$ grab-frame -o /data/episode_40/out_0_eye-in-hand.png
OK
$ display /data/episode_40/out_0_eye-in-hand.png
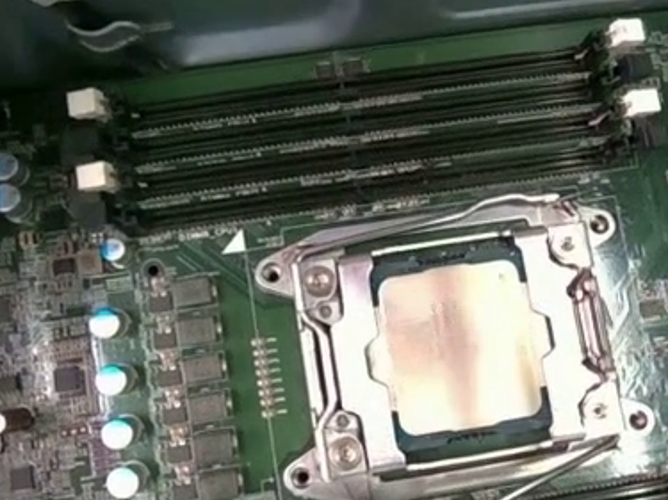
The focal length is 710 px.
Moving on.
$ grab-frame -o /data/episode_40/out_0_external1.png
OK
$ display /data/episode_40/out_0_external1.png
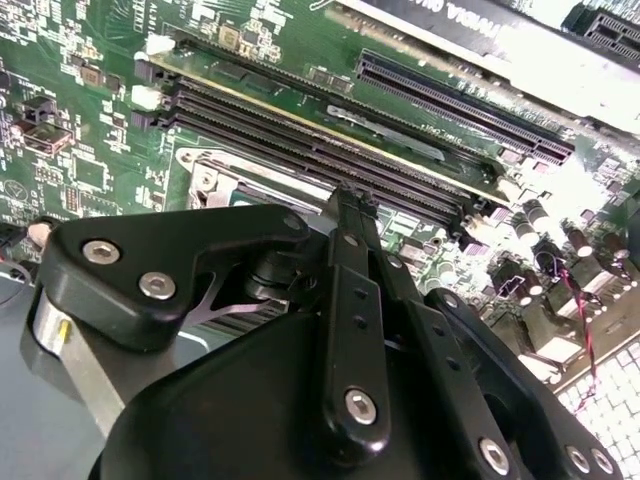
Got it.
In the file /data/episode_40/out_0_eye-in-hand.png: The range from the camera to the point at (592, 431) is 7 inches.
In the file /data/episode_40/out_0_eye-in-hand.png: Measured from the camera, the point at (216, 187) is 8 inches away.
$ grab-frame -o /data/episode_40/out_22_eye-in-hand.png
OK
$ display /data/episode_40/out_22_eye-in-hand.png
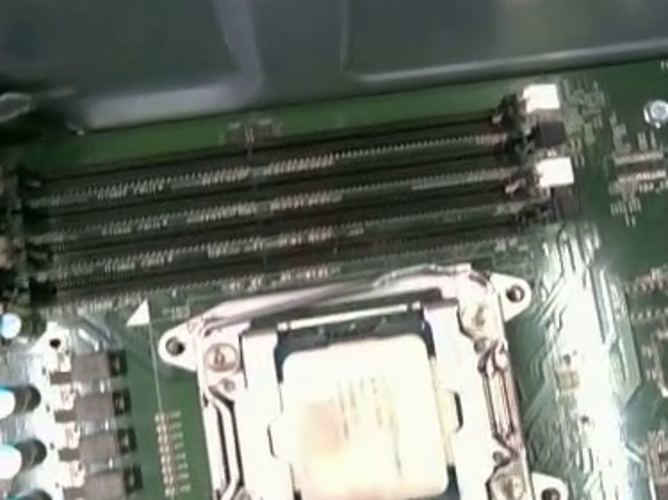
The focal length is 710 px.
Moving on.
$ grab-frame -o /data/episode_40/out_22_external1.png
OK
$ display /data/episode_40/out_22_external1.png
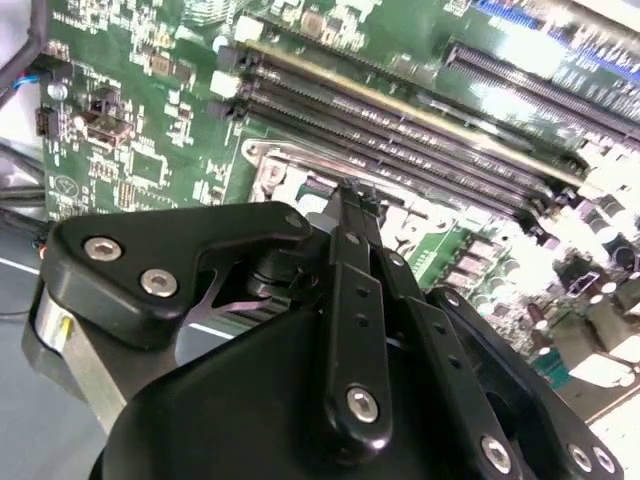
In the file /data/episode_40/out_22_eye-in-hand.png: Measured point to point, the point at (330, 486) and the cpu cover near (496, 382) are 2 inches apart.
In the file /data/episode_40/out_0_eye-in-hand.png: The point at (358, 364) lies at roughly 7 inches from the camera.
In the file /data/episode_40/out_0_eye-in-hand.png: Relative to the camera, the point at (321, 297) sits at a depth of 7 inches.
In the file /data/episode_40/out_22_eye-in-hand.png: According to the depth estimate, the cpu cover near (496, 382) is 7 inches from the camera.
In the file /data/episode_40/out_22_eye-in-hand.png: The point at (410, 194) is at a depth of 8 inches.
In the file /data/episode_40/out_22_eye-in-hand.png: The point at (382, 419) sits 7 inches from the camera.
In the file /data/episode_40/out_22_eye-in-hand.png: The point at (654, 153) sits 8 inches from the camera.
